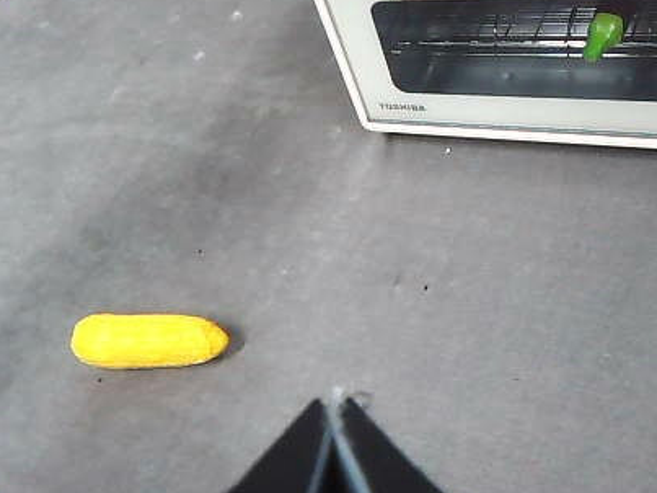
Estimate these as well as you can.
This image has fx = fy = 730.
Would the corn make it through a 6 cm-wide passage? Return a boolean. True
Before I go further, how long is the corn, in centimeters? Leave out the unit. 12.7
